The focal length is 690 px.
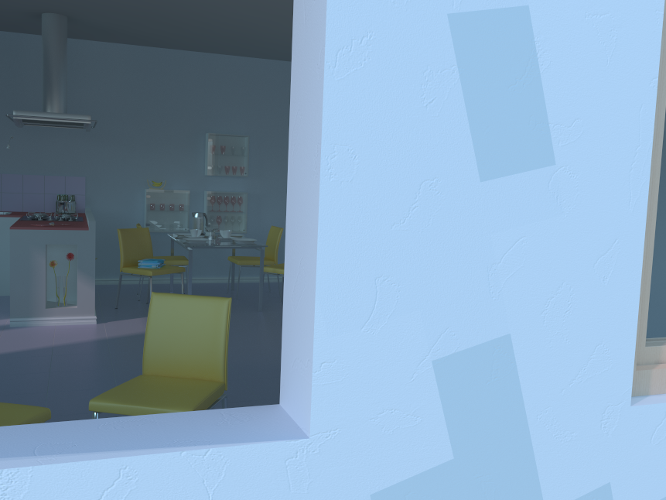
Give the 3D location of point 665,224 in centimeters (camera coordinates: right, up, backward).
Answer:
(222, 17, -456)

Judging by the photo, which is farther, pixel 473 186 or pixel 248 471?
pixel 473 186

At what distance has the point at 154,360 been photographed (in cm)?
279

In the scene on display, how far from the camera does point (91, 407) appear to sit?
243 cm

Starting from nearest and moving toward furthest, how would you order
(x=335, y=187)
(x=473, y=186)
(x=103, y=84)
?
1. (x=335, y=187)
2. (x=473, y=186)
3. (x=103, y=84)

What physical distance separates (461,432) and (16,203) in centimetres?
651

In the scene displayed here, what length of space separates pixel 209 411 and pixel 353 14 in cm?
82

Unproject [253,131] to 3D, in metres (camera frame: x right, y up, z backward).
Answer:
(-0.89, 1.31, -7.64)

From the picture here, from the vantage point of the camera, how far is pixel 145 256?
6.14 m

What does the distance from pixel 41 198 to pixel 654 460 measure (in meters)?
6.58

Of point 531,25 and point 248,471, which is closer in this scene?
point 248,471

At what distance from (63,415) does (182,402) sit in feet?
4.02

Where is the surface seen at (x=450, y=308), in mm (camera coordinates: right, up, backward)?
(230, -114, -1344)

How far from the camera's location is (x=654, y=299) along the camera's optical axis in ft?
15.2

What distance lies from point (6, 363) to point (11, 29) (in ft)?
12.6

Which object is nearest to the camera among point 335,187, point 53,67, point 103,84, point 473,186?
point 335,187

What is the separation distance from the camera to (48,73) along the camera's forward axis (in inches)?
230

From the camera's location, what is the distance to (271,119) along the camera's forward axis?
7.70 m

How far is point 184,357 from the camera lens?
2781 millimetres

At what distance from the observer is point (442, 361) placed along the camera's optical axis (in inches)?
53.2

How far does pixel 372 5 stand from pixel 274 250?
5697 mm

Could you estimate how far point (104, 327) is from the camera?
207 inches

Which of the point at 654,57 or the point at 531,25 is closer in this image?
the point at 531,25
